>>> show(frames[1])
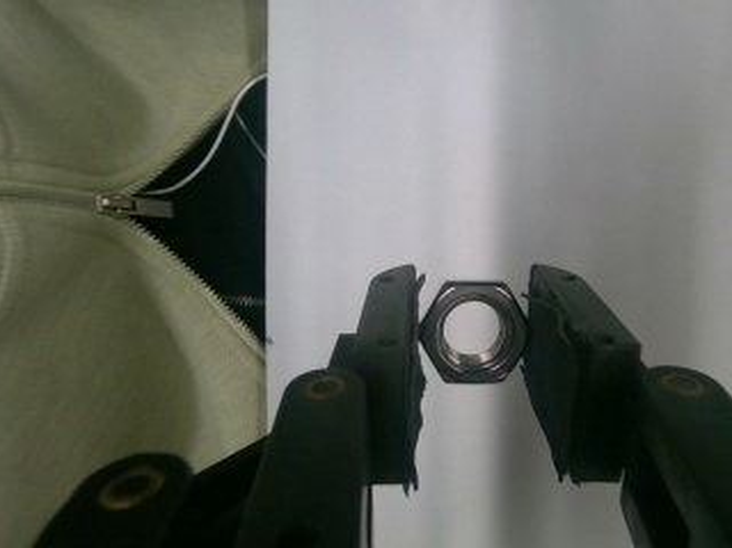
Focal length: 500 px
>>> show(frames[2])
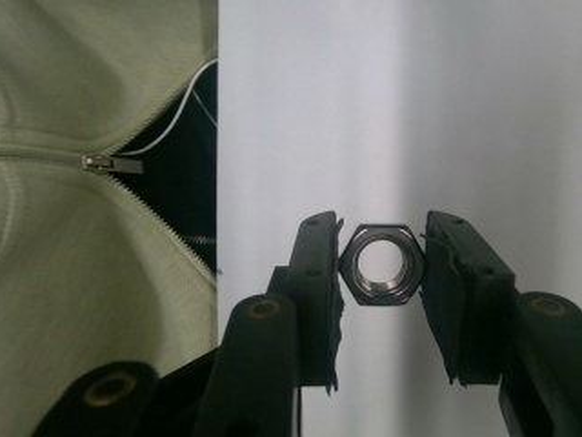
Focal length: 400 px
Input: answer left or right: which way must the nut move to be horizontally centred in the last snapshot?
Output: left
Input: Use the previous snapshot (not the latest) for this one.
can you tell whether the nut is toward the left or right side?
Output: right
